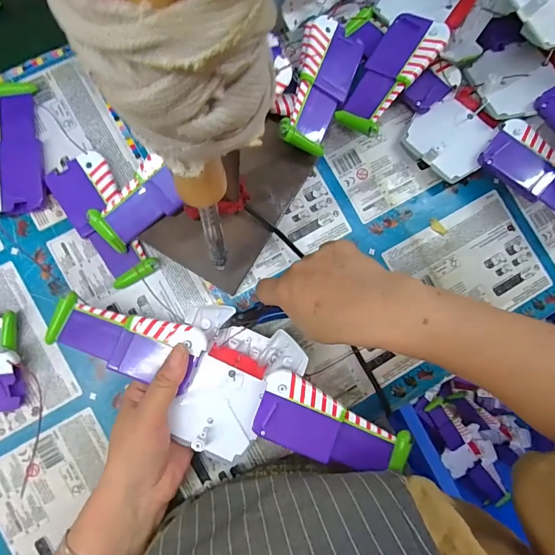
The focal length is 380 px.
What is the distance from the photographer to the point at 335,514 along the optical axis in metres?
0.225

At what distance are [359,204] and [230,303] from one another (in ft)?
0.514

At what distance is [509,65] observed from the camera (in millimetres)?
353

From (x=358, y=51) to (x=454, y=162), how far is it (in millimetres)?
136

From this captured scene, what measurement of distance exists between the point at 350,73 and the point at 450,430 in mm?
678

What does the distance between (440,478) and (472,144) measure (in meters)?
0.443

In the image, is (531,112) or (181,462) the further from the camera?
(531,112)

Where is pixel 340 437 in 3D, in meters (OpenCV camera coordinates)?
(0.048, 0.123, 0.290)

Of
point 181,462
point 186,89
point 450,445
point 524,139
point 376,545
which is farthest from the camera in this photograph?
point 450,445

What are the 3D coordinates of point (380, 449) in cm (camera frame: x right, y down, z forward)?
(8.0, 13.3, 29.2)

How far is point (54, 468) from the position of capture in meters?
0.325

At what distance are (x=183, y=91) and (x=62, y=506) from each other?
1.210 feet

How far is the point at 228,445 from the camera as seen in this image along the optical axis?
29.8 cm

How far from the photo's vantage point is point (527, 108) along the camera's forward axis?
0.338m

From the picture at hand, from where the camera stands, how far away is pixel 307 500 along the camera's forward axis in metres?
0.242

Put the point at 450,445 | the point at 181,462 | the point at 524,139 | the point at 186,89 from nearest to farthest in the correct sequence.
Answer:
the point at 186,89 → the point at 181,462 → the point at 524,139 → the point at 450,445

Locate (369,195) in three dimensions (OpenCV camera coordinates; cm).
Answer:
(8.9, -8.0, 36.4)

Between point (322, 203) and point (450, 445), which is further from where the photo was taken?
point (450, 445)

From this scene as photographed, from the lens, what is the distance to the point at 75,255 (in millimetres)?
340

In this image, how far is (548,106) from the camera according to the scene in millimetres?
324

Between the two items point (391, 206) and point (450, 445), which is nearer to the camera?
point (391, 206)

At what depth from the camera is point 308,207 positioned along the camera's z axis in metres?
0.363

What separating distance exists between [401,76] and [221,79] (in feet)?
0.964
